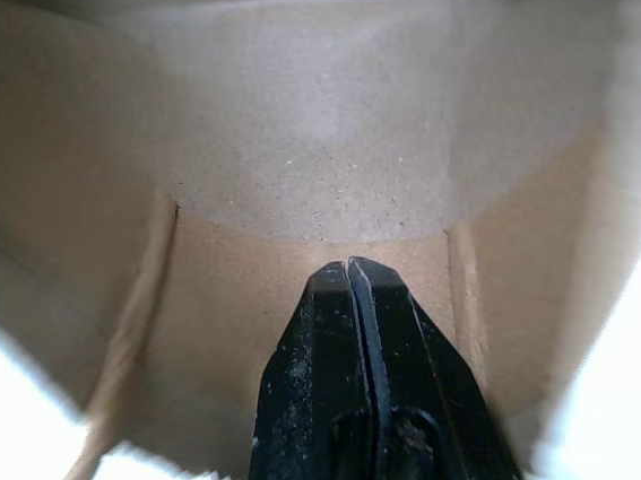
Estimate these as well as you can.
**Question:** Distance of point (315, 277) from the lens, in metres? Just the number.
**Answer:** 0.081

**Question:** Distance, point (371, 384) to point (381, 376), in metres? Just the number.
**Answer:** 0.002

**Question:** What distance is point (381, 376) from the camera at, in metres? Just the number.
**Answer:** 0.061

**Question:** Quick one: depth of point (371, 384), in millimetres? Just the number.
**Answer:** 62

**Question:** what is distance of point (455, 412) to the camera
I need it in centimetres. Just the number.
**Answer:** 6.4

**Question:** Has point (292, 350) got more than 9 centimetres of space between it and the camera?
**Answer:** no

